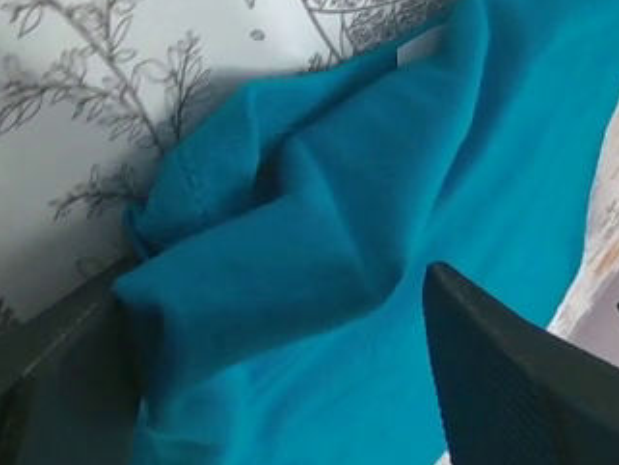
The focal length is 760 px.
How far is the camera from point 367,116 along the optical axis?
0.155 meters

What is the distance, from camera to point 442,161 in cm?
16.0

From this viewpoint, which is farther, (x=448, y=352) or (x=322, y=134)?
(x=322, y=134)

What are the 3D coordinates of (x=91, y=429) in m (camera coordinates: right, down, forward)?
(-0.031, 0.028, 0.109)

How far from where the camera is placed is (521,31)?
177mm

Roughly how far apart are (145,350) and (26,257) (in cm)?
2.7

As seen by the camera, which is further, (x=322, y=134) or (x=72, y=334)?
(x=322, y=134)

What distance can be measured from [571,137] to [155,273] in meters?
0.183

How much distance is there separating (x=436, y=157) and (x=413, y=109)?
0.011 meters

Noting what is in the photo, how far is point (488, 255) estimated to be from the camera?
25.1cm

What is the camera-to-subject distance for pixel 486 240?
0.793 ft

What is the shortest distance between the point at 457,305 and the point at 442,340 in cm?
1.4

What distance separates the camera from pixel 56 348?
0.320 feet

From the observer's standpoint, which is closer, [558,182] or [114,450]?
[114,450]

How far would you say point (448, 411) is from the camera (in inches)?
4.96

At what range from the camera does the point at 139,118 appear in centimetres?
12.8

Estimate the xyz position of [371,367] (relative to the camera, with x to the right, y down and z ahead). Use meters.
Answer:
(0.018, 0.038, 0.220)

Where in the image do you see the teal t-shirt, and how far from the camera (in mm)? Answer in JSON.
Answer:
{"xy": [457, 103], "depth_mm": 162}
